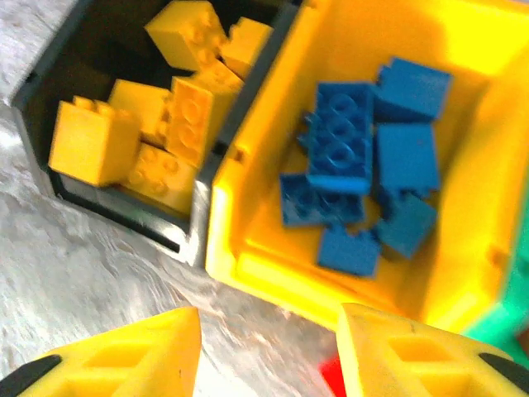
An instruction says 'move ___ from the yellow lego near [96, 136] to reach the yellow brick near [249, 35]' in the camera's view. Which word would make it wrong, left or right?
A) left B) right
A) left
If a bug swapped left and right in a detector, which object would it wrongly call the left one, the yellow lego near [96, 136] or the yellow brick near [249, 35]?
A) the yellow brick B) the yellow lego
A) the yellow brick
